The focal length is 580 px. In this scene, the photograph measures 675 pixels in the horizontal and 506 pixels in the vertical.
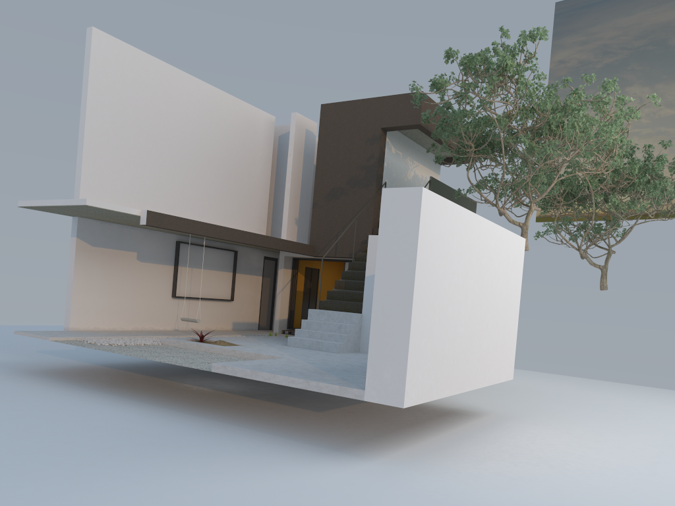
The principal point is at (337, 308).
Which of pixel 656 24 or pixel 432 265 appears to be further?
pixel 656 24

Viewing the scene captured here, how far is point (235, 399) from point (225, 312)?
5744 mm

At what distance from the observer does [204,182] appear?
13.8 m

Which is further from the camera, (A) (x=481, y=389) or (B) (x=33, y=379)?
(A) (x=481, y=389)

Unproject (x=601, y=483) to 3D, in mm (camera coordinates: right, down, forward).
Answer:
(2836, 1891, 6252)

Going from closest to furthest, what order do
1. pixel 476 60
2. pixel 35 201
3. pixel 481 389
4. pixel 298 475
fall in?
1. pixel 298 475
2. pixel 476 60
3. pixel 35 201
4. pixel 481 389

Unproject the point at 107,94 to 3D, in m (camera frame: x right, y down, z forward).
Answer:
(-4.51, -4.19, 11.42)

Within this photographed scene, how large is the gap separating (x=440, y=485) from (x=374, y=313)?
1.92 meters

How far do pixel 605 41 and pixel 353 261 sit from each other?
641 inches

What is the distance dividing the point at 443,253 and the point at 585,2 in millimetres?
21276

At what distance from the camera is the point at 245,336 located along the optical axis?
13427 millimetres

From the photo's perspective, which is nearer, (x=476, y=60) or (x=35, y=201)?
(x=476, y=60)

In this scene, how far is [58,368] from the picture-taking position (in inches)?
428

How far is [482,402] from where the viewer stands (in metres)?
11.1

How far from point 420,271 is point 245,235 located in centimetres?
668

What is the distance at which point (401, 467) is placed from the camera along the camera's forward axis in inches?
245

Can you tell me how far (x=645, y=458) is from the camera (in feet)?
25.0

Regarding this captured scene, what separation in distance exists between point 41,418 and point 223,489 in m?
3.22

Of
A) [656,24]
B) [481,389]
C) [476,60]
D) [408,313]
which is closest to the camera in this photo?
[408,313]

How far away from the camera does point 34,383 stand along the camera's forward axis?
30.1 ft

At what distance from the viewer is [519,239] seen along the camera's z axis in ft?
30.9

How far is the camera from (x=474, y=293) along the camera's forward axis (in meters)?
7.78

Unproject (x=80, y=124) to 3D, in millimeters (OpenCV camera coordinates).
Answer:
(-4914, -3519, 11138)
